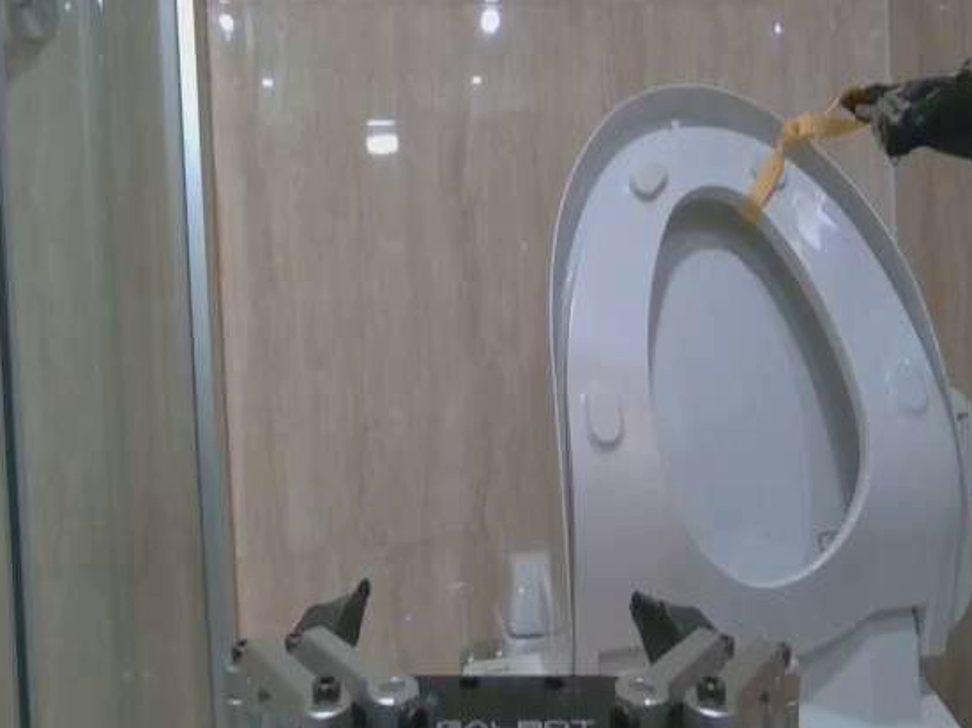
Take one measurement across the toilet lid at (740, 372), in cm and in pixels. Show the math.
Actual span: about 37.9 cm
Edges: (555, 385), (941, 359)
Span in pixels = sqrt((941 - 555)^2 + (385 - 359)^2) = 387 px
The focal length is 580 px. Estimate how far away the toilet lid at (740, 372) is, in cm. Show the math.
Distance from the camera = focal length * actual span / span in pixels = 580 * 37.9 / 387 = 56.8 cm
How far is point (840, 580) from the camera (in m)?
0.536
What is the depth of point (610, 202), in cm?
59.4
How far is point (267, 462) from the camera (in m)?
0.843
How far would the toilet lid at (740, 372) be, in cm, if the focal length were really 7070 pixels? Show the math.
Distance from the camera = focal length * actual span / span in pixels = 7070 * 37.9 / 387 = 692.4 cm
